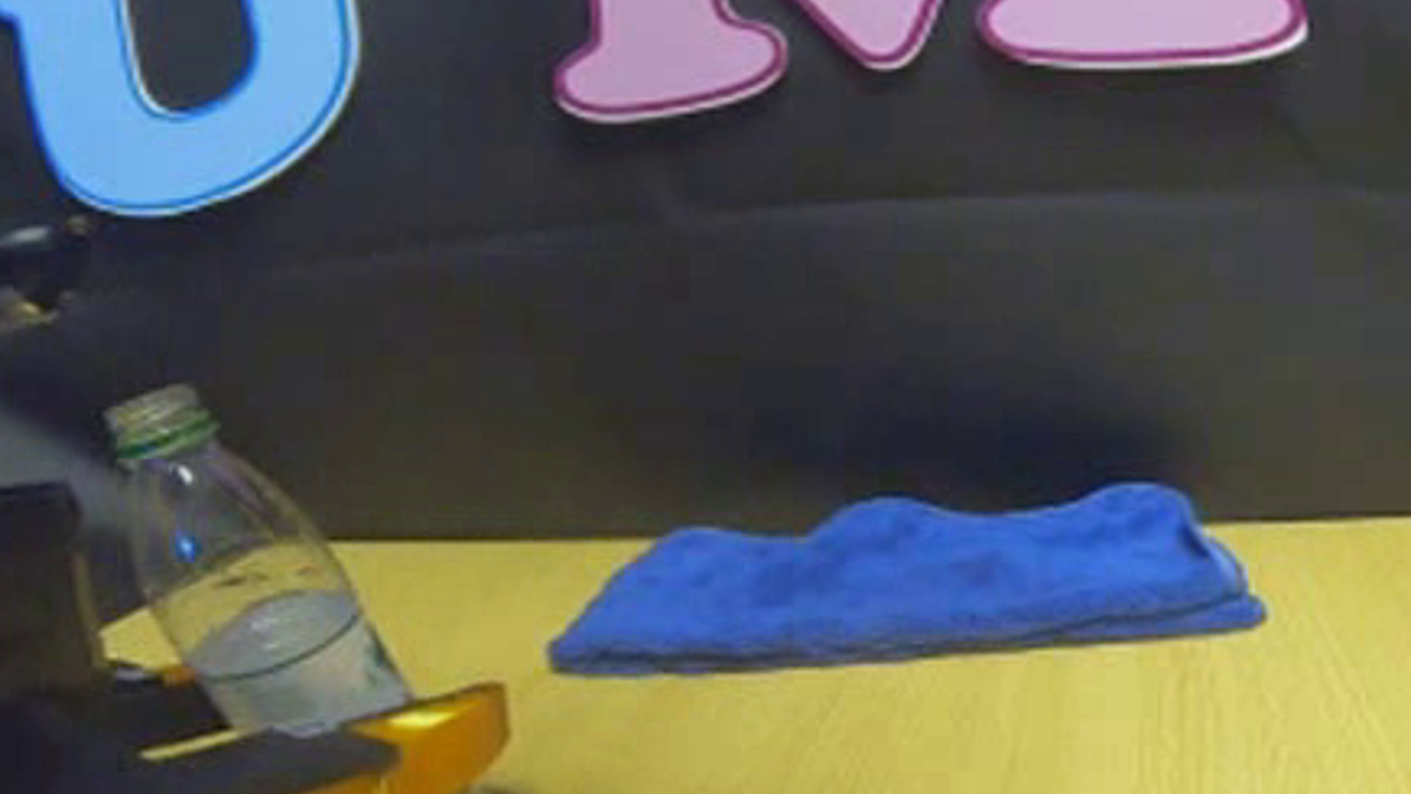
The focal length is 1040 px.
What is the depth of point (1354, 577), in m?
0.494
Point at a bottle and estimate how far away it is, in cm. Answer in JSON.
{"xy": [245, 587], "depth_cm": 23.7}
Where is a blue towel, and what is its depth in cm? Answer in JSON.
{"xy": [911, 577], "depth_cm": 51.7}
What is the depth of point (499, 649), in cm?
52.8
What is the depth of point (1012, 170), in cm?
48.7
